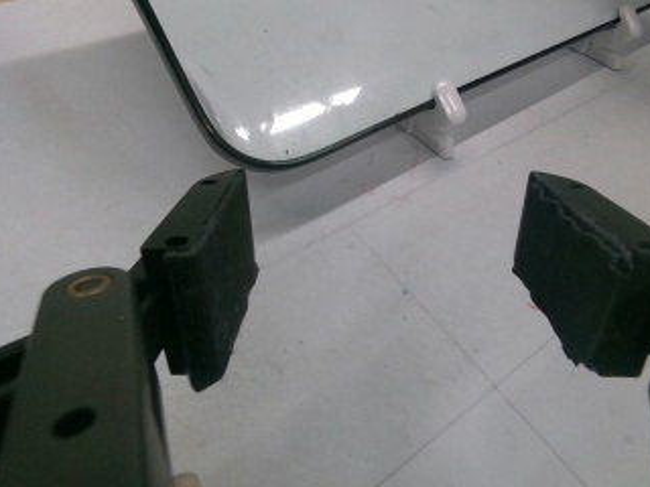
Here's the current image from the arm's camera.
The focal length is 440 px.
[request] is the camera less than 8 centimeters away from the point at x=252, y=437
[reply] nope
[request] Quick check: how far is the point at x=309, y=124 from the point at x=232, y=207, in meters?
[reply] 0.099 meters
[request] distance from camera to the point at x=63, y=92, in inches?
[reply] 10.3 inches
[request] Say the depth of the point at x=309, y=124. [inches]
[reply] 7.4 inches
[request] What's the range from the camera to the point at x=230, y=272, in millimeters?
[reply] 96 millimeters
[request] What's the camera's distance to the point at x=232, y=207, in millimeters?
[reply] 100 millimeters
